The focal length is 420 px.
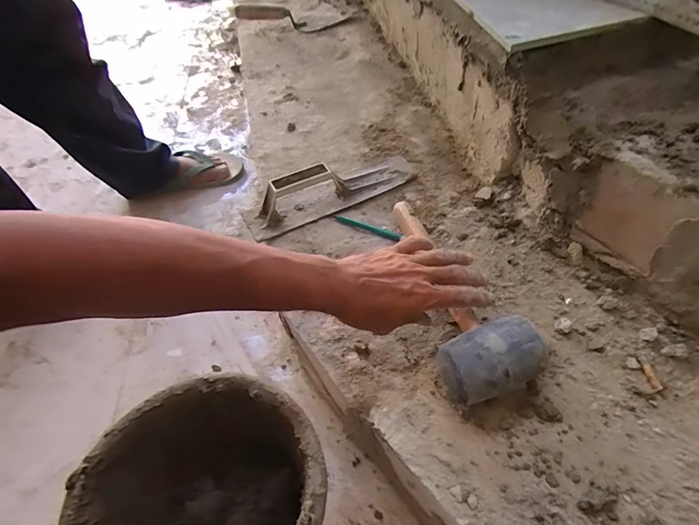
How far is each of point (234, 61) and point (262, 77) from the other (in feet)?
1.603

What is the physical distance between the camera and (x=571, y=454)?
386 mm

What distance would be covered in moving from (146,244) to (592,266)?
49.1 centimetres

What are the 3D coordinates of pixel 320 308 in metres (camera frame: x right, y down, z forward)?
(-0.027, 0.045, 0.399)

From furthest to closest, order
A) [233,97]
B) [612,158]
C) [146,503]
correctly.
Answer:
1. [233,97]
2. [146,503]
3. [612,158]

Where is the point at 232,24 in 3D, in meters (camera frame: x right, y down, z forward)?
(-0.401, -0.824, 1.526)

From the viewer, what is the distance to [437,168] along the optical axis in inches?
26.85

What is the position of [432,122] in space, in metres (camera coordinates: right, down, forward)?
(0.151, -0.251, 0.759)

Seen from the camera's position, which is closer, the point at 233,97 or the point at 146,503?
the point at 146,503

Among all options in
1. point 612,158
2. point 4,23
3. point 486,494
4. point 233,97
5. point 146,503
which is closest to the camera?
point 486,494

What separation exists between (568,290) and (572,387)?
4.96 inches

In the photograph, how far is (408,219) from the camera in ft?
1.875

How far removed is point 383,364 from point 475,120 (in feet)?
1.338

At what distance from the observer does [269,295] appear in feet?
1.226

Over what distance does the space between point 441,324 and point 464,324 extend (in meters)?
0.041

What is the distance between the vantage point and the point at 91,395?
68.4 centimetres

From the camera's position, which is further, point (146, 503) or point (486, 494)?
point (146, 503)

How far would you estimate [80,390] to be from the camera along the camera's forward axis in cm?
68.9

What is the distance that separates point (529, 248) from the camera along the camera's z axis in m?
0.548

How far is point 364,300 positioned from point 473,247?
23.6 centimetres

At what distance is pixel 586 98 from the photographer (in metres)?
0.470

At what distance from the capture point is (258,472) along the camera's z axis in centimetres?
51.6

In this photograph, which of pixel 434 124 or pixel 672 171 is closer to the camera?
pixel 672 171
